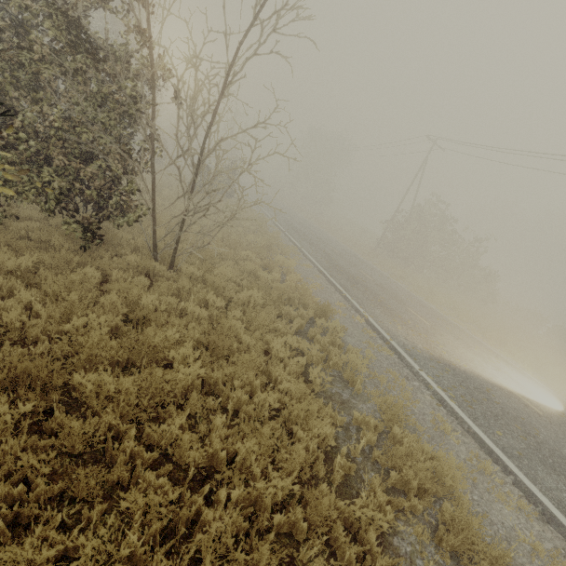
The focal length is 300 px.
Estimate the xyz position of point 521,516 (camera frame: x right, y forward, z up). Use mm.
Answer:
(4092, 4997, -3994)

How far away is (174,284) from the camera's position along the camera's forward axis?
7839 millimetres

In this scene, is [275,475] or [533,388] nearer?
[275,475]

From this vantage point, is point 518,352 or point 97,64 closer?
point 97,64

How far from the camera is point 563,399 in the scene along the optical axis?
35.8 feet

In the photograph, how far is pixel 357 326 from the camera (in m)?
10.4

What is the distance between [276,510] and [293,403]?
1.42 metres

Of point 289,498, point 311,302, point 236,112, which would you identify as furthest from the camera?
point 236,112

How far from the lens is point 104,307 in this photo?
5.78 metres

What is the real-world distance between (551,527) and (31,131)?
12.5 metres

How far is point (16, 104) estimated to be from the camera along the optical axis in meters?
6.58

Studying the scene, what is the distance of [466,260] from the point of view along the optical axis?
85.2 ft

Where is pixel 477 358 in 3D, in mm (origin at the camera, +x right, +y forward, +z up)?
(7333, 11110, -2865)

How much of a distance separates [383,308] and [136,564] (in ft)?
38.1

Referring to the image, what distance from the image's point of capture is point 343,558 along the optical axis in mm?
3477

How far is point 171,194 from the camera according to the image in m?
18.4

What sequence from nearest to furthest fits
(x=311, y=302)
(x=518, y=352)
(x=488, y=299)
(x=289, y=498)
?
(x=289, y=498), (x=311, y=302), (x=518, y=352), (x=488, y=299)

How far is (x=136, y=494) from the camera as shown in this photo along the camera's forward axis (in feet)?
9.57

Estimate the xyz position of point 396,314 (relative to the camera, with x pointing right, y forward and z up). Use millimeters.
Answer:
(4847, 12663, -1336)

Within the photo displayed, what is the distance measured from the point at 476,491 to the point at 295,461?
11.5 feet

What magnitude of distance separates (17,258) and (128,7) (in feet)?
18.3

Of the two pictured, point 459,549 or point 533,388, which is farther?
point 533,388

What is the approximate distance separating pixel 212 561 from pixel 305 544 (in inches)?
45.1
